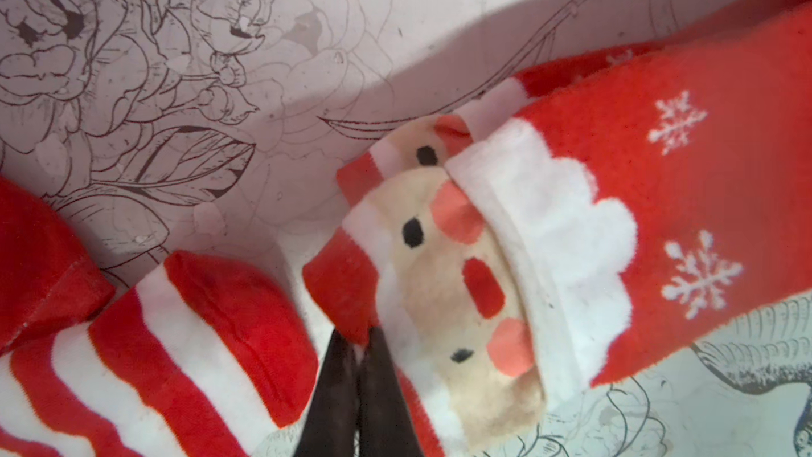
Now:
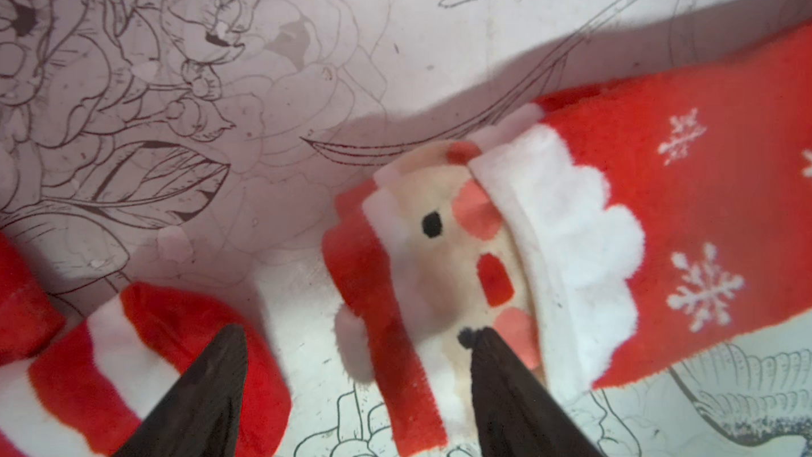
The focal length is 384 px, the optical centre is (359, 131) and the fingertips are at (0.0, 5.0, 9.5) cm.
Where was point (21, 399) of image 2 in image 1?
[82, 356]
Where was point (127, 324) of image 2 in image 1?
[171, 287]
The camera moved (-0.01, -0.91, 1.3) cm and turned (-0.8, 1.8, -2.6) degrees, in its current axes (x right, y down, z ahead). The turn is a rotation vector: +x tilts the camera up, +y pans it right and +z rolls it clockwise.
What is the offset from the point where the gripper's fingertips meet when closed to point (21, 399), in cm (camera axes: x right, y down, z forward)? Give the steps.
In image 1: (82, 356)
Lens distortion: small
Without the rotation = (82, 356) rotated by (0.8, -1.8, 2.6) degrees = (55, 341)
Parallax in y = 341 - 399 = -58 px
Pixels from centre = 341 - 131 = 210 px
Depth = (focal length * move down - pixels from centre * move ahead) / parallax = (384 * (-0.91) - 210 * 1.3) / (-58) = (-349.44 - 273) / (-58) = -622.44 / (-58) = 10.7 cm
Right of the camera ≈ -9.5 cm
Down from the camera ≈ 7.0 cm
From the fingertips = (right, down, depth) - fingertips = (-9.5, 7.0, 10.7) - (0.0, 5.0, 9.5) = (-9.5, 2.0, 1.2) cm
Between the fingers? no
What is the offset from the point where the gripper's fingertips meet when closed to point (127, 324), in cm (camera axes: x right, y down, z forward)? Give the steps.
In image 1: (171, 287)
Lens distortion: small
Without the rotation = (171, 287) rotated by (0.8, -1.8, 2.6) degrees = (150, 274)
Parallax in y = 274 - 324 = -50 px
Pixels from centre = 274 - 131 = 143 px
Depth = (focal length * move down - pixels from centre * move ahead) / parallax = (384 * (-0.91) - 143 * 1.3) / (-50) = (-349.44 - 185.9) / (-50) = -535.34 / (-50) = 10.7 cm
Right of the camera ≈ -6.5 cm
Down from the camera ≈ 5.1 cm
From the fingertips = (right, down, depth) - fingertips = (-6.5, 5.1, 10.7) - (0.0, 5.0, 9.5) = (-6.5, 0.1, 1.2) cm
Between the fingers? no
